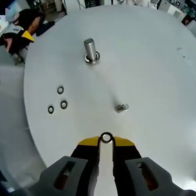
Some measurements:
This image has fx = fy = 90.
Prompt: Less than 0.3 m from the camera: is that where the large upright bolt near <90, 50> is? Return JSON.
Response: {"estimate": true}

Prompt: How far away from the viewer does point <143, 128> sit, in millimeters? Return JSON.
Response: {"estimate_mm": 157}

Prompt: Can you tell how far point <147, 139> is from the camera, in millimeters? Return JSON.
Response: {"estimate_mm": 151}

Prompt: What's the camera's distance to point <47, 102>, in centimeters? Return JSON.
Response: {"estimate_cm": 19.1}

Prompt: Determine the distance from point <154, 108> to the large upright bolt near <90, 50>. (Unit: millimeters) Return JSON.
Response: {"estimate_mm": 183}

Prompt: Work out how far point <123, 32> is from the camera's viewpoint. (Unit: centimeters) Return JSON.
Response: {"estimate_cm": 21.5}

